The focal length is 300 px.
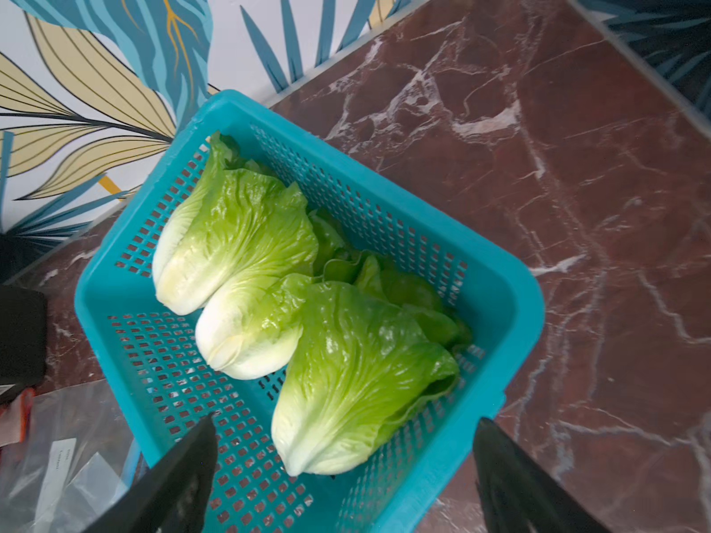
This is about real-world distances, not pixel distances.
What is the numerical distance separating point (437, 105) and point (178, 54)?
1.093 ft

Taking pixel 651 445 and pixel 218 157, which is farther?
pixel 218 157

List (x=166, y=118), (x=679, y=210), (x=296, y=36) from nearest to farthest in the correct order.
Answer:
1. (x=679, y=210)
2. (x=296, y=36)
3. (x=166, y=118)

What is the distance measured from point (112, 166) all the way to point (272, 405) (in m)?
0.440

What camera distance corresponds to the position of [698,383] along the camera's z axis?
223 millimetres

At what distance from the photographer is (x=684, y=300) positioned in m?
0.237

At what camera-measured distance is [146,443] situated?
228 millimetres

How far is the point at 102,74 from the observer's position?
1.176 feet

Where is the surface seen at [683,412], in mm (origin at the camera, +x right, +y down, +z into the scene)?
(229, 95, 222)

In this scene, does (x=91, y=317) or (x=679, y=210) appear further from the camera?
(x=91, y=317)

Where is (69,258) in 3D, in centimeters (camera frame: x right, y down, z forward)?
(-49.3, -1.3, 49.4)

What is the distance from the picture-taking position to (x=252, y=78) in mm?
429

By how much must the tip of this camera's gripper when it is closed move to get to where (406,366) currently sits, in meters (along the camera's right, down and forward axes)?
(0.034, 0.006, 0.087)

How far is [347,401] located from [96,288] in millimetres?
301

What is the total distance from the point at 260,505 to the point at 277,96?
1.540ft

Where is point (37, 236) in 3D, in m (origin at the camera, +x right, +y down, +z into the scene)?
(-0.575, -0.049, 0.514)

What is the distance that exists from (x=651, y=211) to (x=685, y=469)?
0.177 metres

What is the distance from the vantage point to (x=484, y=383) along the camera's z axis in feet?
0.552

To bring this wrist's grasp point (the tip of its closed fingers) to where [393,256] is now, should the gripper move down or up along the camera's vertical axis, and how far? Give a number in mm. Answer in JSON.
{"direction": "up", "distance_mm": 59}

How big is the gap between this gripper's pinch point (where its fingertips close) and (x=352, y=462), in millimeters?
162

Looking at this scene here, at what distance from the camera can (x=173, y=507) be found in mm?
71

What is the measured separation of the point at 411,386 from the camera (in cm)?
19.0

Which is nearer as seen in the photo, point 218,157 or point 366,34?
point 218,157

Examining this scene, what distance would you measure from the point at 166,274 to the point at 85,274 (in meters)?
0.095

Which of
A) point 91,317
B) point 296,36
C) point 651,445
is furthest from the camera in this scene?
point 296,36

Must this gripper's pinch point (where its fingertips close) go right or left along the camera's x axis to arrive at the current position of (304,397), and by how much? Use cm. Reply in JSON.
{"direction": "left", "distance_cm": 3.3}

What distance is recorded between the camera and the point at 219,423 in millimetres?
280
